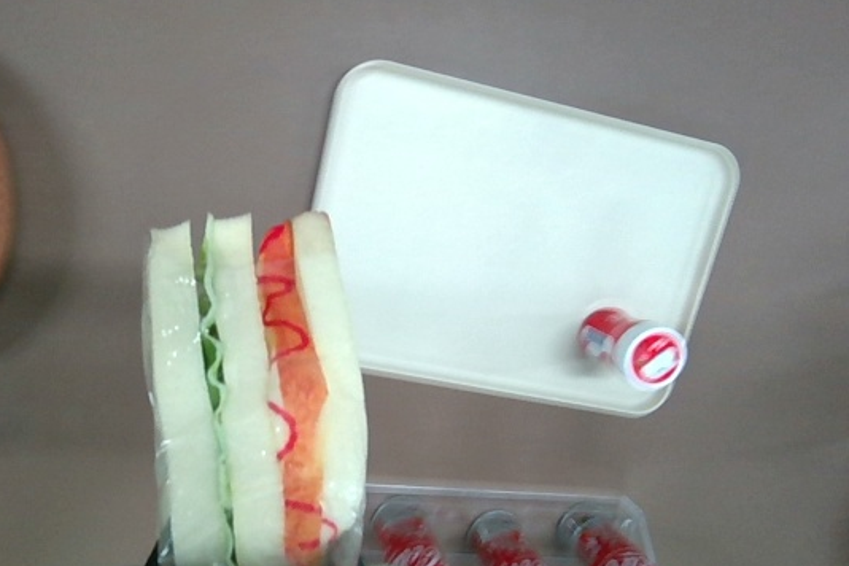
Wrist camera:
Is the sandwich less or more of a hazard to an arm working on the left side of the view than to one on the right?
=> more
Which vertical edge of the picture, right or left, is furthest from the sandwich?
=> right
